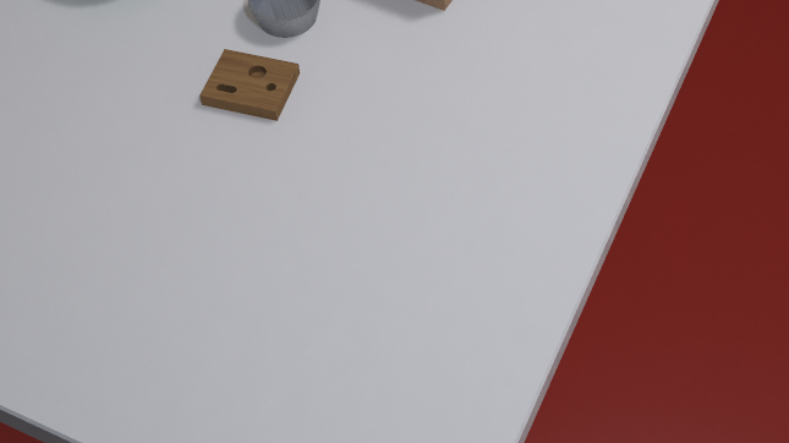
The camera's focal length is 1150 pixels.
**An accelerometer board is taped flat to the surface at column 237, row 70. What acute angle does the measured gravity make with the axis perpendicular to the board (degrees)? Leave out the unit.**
0

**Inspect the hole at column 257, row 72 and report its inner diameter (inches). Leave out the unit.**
0.5

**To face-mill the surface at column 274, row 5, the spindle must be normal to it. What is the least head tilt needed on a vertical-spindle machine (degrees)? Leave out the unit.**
0

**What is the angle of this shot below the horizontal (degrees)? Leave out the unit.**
54

